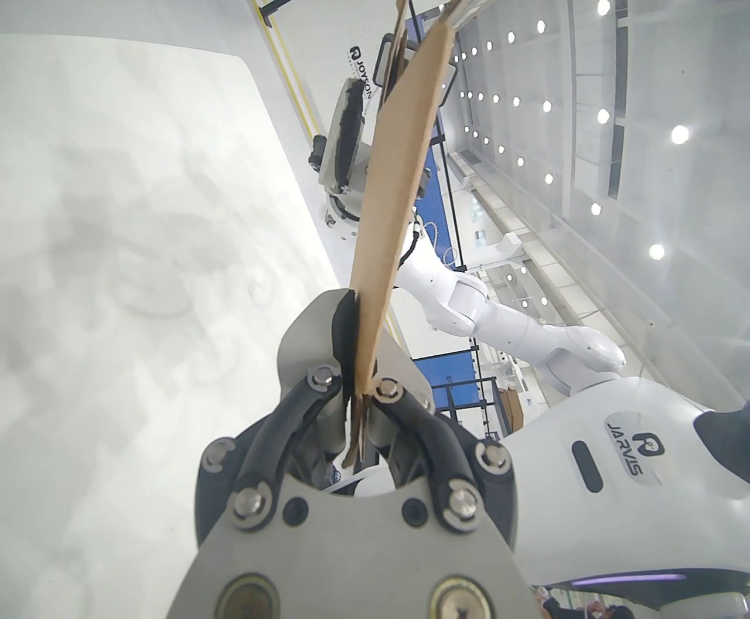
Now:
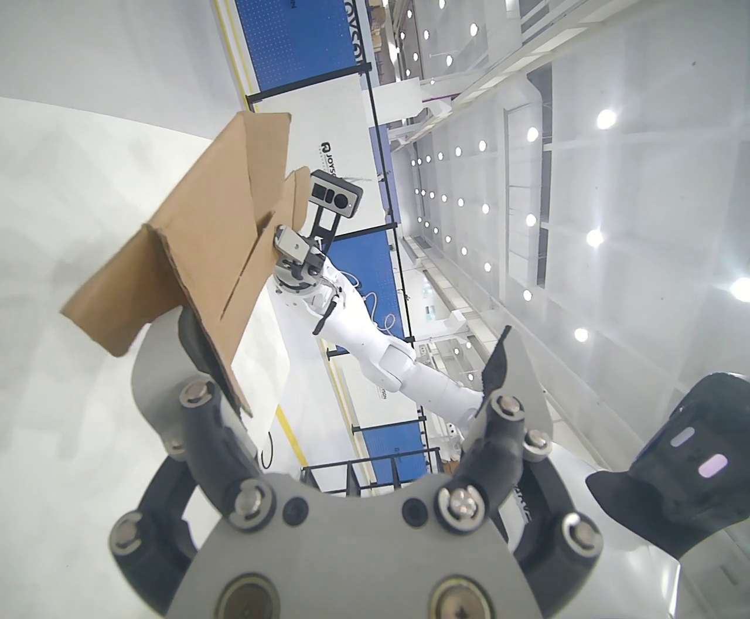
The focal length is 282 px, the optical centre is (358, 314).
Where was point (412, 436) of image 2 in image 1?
[464, 365]
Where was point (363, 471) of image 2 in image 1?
hidden
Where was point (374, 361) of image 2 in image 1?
[443, 302]
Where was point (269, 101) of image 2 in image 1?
[284, 9]
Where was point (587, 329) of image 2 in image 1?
[665, 245]
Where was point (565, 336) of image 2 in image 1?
[638, 254]
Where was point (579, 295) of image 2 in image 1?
[659, 206]
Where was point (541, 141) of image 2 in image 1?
[615, 15]
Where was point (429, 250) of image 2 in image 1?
[479, 165]
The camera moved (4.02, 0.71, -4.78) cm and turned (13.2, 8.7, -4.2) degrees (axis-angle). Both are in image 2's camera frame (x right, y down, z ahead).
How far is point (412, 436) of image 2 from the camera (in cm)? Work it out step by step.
In image 1: (464, 365)
Lens distortion: small
With the camera's turn undone = (464, 365) rotated by (-13.2, -8.7, 4.2) degrees = (417, 439)
Parallax in x = 417 - 412 = 5 px, too small to triangulate
Estimated depth ~ 379.3 cm
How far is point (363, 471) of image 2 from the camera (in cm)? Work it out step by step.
In image 1: hidden, so can't triangulate
Estimated depth ~ 355.7 cm
